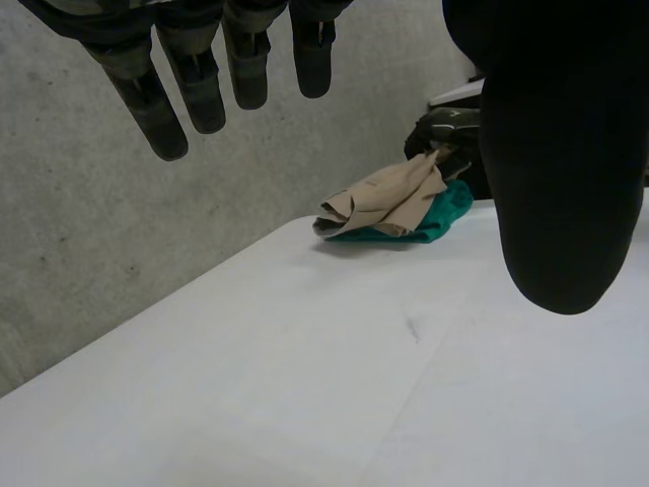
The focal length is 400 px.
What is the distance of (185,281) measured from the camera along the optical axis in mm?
777

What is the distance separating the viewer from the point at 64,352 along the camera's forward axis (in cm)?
61.1

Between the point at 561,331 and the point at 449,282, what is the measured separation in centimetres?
15.1

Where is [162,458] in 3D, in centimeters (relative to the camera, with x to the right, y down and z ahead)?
(-14.2, 18.4, 34.4)

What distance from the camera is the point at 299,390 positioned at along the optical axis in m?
0.38

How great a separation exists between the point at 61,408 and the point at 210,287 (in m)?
0.30

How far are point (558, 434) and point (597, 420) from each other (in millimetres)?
28

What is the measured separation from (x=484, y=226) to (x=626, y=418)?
399 mm

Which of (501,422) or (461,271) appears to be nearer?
(501,422)

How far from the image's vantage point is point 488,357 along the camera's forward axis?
34.9cm

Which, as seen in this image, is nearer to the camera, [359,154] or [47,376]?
[47,376]

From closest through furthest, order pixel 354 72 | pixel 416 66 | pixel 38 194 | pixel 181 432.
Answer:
pixel 181 432 → pixel 38 194 → pixel 354 72 → pixel 416 66

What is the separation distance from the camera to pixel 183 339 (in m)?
0.55

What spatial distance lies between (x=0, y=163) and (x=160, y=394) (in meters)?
0.41

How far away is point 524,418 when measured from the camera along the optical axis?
0.28 meters

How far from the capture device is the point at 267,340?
1.581 ft

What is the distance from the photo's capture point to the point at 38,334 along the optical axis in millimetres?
584

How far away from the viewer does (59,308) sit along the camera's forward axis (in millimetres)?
606

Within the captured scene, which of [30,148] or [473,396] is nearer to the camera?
[473,396]

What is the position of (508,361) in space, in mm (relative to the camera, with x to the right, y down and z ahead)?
(155, 98, 336)

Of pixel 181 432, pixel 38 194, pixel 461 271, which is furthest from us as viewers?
pixel 38 194

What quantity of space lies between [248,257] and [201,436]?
497 millimetres

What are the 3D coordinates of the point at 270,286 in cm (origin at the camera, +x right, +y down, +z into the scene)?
(-8.9, 6.4, 63.9)
